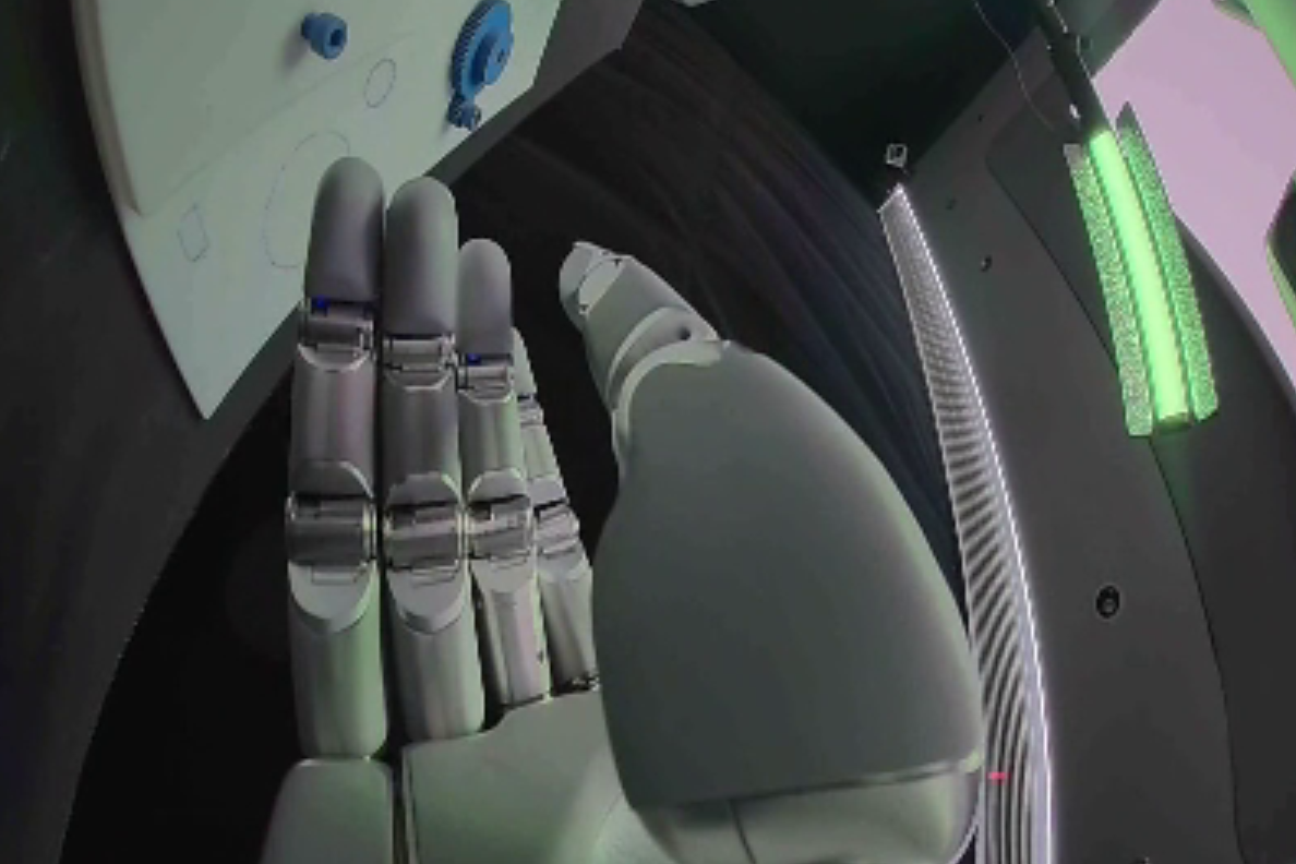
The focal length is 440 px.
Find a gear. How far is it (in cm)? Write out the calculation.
Location: (482, 40)
Edge pixels: (448, 120), (505, 2)
Apparent span = sqrt((505 - 448)**2 + (120 - 2)**2) = 131 px
Real span ~ 8.1 cm
Depth = focal length * real span / apparent span = 440 * 8.1 / 131 = 27.2 cm
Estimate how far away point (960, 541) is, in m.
1.42
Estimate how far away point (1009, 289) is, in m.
1.56
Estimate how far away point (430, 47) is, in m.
0.21
